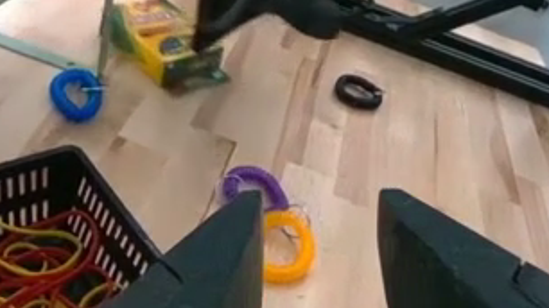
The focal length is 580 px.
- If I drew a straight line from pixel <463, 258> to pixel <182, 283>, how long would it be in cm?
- roughly 3.7 centimetres
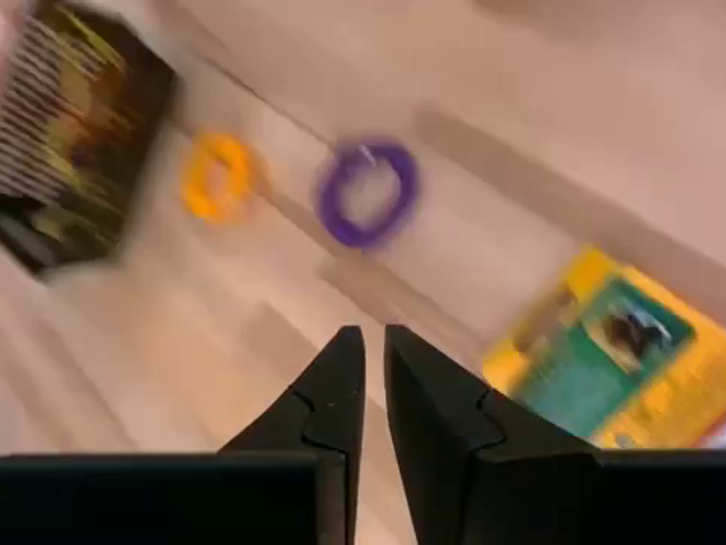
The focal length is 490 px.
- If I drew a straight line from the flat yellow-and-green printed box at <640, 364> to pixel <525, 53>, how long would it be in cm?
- roughly 13.6 centimetres
